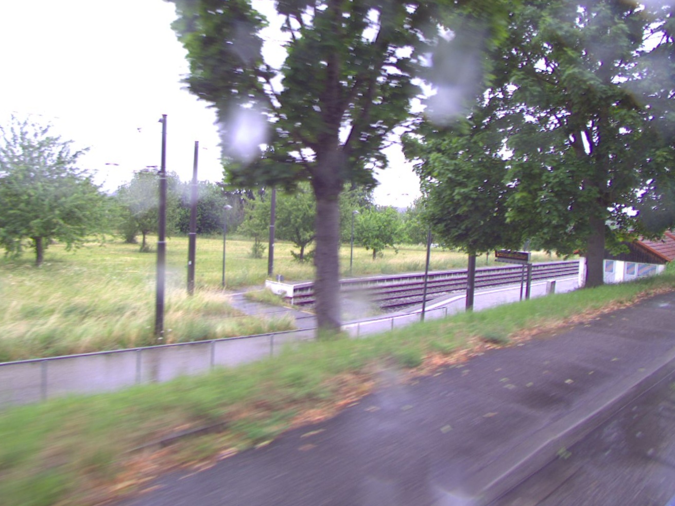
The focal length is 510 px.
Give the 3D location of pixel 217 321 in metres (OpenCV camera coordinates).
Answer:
(-4.29, 2.35, 18.01)

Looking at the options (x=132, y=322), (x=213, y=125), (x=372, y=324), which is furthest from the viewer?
(x=372, y=324)

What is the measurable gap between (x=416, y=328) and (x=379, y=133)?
16571 mm

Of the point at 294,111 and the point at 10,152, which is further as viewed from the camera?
the point at 10,152

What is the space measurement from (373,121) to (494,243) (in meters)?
9.66

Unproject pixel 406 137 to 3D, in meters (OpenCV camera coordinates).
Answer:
(0.92, -1.50, 6.95)

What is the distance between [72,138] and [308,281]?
1557cm

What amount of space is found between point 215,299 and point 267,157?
16.1 meters

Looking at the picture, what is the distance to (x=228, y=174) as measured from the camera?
7.10 m

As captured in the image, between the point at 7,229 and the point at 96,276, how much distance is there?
174 inches

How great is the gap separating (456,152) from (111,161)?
10520 mm

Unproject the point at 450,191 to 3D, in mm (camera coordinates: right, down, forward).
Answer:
(2983, -1579, 13917)

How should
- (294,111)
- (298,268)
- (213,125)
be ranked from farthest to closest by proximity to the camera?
(298,268)
(213,125)
(294,111)

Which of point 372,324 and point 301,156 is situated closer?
point 301,156

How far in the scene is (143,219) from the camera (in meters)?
47.1

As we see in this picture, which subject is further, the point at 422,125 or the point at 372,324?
the point at 372,324

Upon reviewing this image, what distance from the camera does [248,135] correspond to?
6428mm

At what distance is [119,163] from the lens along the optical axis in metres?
14.8

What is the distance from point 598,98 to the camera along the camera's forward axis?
1002cm

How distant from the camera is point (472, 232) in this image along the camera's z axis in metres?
15.7

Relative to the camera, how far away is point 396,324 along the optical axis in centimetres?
2285

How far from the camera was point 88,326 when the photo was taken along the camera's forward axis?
1494 centimetres

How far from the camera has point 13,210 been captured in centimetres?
2186
